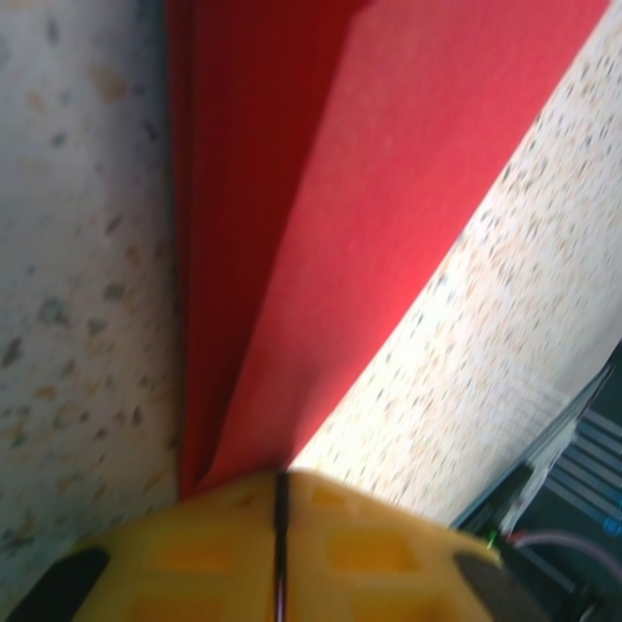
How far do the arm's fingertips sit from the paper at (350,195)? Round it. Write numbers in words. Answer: Two inches.
